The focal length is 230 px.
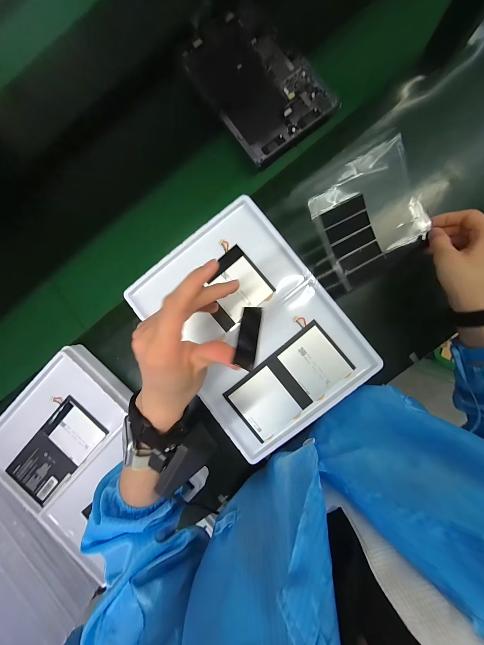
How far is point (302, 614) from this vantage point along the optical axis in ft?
0.507

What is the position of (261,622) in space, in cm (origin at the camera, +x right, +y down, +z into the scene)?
(1.5, 22.8, 17.8)

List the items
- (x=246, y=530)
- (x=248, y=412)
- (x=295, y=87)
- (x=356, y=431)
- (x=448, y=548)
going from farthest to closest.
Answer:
(x=295, y=87), (x=248, y=412), (x=356, y=431), (x=246, y=530), (x=448, y=548)

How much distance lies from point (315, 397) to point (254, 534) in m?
0.174

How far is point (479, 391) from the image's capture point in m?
0.301

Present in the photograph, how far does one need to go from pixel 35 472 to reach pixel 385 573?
0.508 metres

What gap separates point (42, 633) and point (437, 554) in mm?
519

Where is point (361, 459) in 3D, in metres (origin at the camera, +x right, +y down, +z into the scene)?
(0.134, 0.153, 0.262)

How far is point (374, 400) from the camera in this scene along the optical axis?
315mm

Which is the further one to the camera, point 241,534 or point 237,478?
point 237,478

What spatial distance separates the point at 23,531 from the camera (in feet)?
1.238

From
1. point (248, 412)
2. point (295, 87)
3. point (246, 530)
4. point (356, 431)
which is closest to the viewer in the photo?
point (246, 530)

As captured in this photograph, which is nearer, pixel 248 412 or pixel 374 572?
pixel 374 572

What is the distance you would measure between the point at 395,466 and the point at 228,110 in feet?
1.859

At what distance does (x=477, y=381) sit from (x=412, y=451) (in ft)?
0.488

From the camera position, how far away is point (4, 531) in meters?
0.364

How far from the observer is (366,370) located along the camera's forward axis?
1.091ft

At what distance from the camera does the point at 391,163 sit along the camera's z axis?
0.361 meters

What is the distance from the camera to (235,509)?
0.296 m

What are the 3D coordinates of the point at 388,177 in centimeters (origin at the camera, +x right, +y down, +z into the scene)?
(23.0, -22.9, 36.9)

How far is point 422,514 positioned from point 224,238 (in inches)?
14.07

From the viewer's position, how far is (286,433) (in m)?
0.343

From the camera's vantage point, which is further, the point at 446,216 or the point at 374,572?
the point at 446,216
